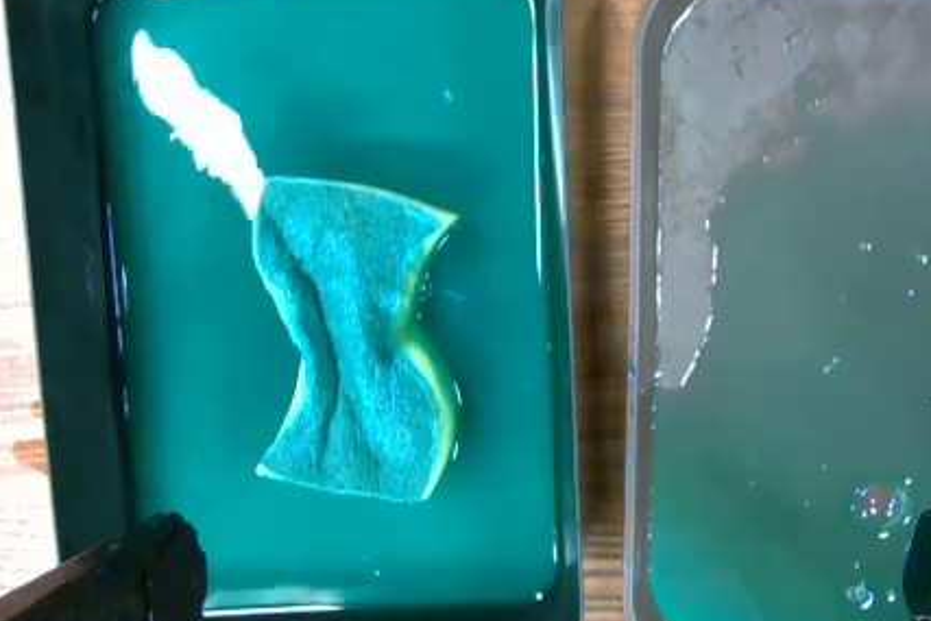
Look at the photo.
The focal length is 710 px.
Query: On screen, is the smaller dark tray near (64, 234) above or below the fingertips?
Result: above
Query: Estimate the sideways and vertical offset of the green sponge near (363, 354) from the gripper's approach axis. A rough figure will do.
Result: 7 cm to the left, then 6 cm down
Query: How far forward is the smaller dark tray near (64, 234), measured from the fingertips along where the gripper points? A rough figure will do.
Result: 17 cm
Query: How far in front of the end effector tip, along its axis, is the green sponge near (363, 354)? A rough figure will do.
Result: 15 cm
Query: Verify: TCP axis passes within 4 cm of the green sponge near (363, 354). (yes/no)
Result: no
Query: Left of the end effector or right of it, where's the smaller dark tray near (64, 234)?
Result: left
